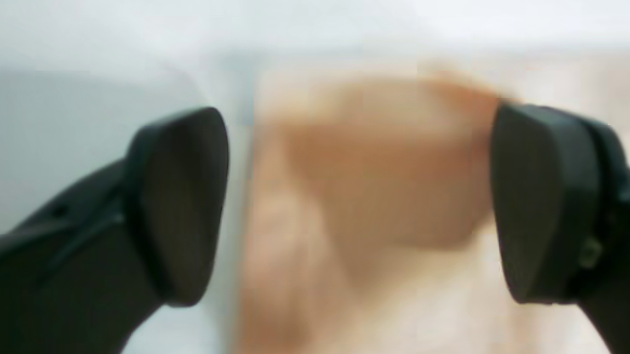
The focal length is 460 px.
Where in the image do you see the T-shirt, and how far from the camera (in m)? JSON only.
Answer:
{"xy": [370, 330], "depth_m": 0.131}

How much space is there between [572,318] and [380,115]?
0.258ft

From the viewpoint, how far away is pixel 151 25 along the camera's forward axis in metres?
0.140

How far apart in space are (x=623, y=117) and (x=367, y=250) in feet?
0.270

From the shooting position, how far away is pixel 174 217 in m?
0.089

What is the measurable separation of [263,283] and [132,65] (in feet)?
0.241

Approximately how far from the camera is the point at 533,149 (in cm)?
8.2

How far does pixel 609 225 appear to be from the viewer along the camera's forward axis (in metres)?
0.070

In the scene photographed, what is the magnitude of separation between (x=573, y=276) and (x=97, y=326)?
80 millimetres

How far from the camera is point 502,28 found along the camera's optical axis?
0.126m

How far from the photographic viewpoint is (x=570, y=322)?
123 millimetres

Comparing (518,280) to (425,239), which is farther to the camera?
(425,239)

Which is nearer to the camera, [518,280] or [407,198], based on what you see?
[518,280]

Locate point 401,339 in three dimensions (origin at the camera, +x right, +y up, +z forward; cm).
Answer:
(2.5, -4.6, 13.0)

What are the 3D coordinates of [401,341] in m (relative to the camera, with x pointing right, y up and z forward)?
(0.025, -0.047, 0.130)

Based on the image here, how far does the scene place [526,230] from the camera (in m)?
0.083

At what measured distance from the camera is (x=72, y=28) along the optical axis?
14.3cm
